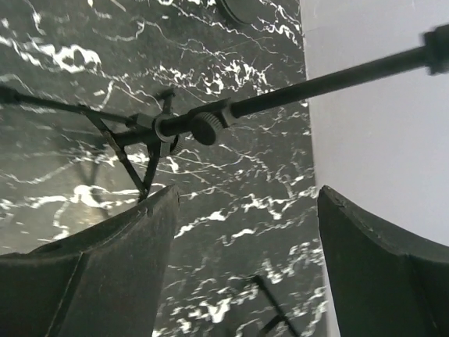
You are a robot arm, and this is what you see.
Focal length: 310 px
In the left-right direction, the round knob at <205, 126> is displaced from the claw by 2.8 centimeters left.
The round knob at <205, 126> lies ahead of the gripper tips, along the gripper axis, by 6.2 centimeters.
